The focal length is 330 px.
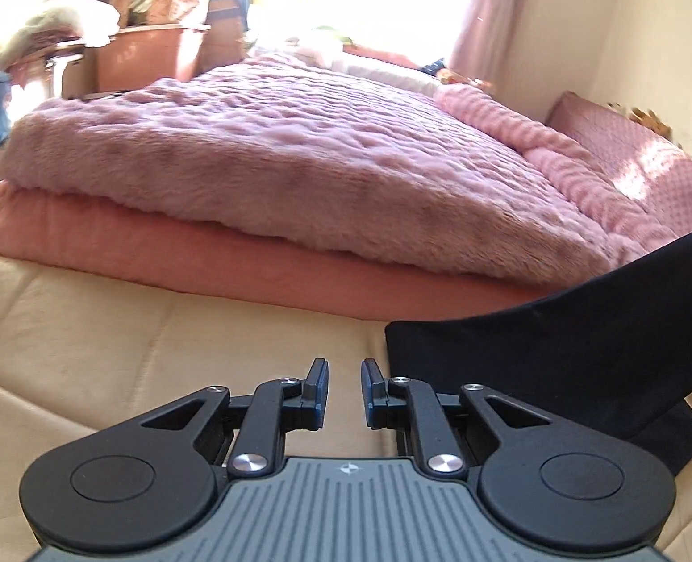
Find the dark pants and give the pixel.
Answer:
(570, 346)

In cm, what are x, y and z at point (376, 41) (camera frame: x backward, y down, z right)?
(-187.8, -165.8, 20.7)

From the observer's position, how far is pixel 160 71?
120.4 centimetres

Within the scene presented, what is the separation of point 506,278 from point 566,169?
2.612 ft

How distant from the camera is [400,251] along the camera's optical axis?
37.0cm

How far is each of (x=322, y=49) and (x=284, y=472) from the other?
2.083 meters

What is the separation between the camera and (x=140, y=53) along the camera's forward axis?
1102mm

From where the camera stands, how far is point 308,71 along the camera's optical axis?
144.6 cm

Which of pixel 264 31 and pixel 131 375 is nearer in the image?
pixel 131 375

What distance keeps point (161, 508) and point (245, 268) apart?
0.308 metres

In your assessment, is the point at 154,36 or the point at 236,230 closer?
the point at 236,230

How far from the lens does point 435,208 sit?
0.368 metres

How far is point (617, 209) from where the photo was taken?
0.631 metres

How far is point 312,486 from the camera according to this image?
5.3 cm

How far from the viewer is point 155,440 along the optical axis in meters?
0.060

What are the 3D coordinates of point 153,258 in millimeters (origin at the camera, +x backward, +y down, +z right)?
(-309, -25, -202)

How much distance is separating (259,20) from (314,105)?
1462mm

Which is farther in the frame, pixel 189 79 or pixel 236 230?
pixel 189 79
